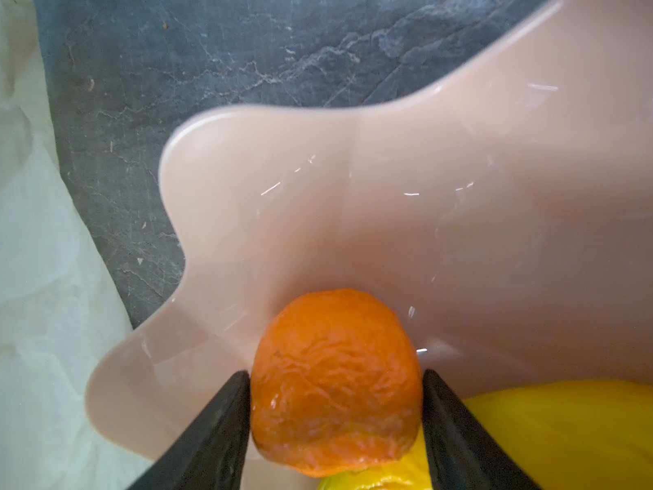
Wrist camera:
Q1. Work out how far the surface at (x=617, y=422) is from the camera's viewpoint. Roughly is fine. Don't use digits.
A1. seven centimetres

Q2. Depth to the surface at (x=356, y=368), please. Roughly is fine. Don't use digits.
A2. eight centimetres

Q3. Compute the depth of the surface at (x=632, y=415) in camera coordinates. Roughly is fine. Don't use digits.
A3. six centimetres

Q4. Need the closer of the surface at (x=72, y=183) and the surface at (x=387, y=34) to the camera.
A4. the surface at (x=387, y=34)

